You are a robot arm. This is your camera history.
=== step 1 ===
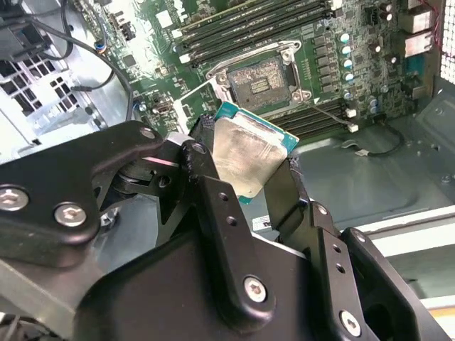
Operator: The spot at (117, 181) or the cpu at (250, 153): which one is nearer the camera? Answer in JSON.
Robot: {"value": "spot at (117, 181)"}
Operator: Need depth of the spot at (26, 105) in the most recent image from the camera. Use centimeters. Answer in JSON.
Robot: {"value_cm": 25.7}
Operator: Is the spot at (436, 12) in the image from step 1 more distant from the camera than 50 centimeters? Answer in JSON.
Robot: {"value": false}
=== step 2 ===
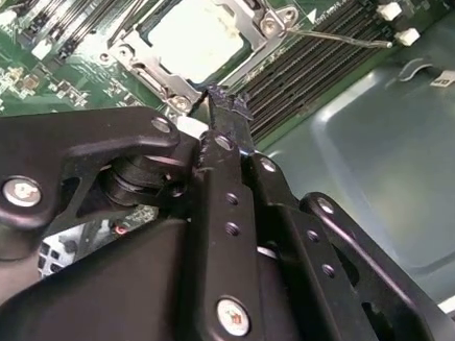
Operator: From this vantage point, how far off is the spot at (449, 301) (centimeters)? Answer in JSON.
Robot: {"value_cm": 14.9}
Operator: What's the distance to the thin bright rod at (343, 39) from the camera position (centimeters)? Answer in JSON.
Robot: {"value_cm": 23.7}
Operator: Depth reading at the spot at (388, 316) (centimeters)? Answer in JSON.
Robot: {"value_cm": 10.3}
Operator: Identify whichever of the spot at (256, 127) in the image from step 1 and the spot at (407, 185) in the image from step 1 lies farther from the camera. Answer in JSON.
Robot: {"value": "spot at (407, 185) in the image from step 1"}
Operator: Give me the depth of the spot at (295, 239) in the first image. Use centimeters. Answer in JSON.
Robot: {"value_cm": 11.1}
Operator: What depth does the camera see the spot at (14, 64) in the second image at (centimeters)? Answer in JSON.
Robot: {"value_cm": 23.0}
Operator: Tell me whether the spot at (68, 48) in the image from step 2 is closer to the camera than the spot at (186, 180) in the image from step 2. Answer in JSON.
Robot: {"value": false}
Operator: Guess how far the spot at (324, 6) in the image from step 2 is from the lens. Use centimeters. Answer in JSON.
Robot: {"value_cm": 22.9}
